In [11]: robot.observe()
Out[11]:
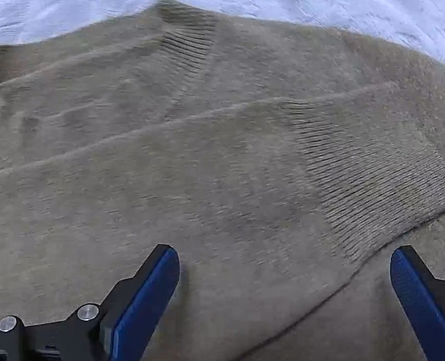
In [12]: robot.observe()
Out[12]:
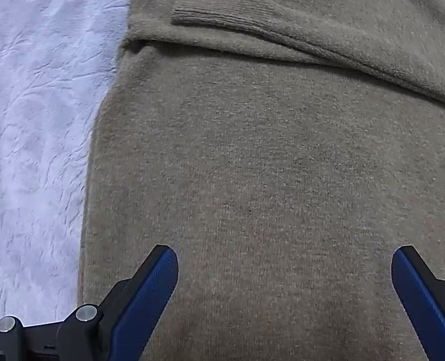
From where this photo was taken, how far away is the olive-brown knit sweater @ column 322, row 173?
approx. 20.0 centimetres
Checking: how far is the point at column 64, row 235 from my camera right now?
approx. 20.8 centimetres
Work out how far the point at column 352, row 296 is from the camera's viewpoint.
approx. 18.1 centimetres
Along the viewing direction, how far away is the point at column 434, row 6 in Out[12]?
approx. 20.8 centimetres
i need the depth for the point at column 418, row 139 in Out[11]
approx. 14.5 centimetres
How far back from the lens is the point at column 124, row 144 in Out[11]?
approx. 15.1 centimetres
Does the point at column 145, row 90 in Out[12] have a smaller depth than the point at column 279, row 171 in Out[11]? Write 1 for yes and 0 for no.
0
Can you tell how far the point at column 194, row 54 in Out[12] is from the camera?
approx. 21.8 centimetres
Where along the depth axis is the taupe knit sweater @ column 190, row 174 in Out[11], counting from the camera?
approx. 14.5 centimetres
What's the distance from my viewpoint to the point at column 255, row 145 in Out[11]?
approx. 14.9 centimetres
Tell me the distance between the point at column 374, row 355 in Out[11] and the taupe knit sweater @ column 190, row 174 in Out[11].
approx. 12.3 centimetres
